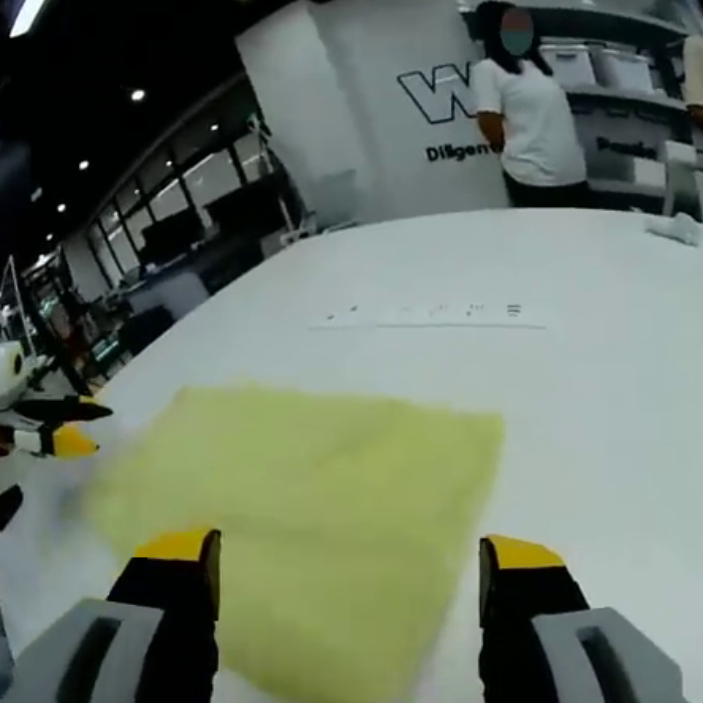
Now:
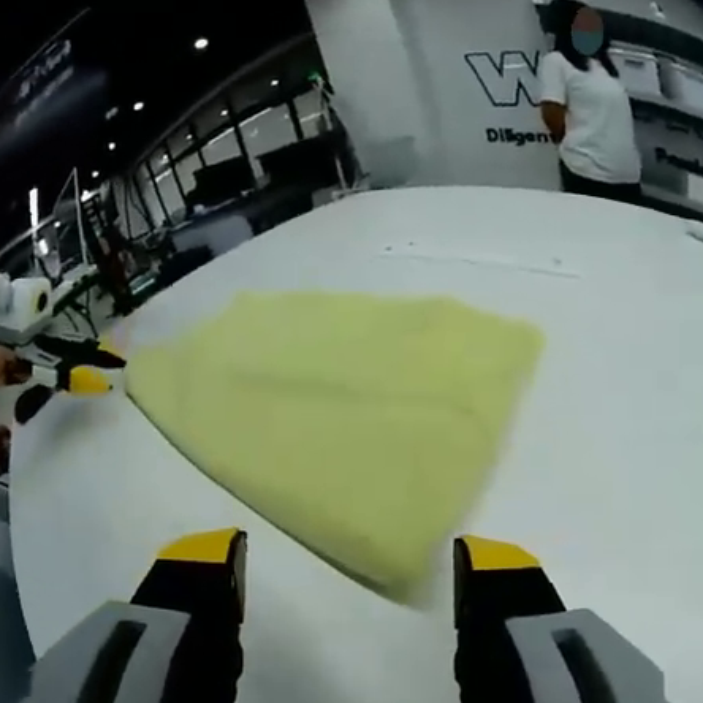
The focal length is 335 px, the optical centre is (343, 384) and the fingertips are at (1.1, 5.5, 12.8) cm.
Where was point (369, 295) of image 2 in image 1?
[310, 389]
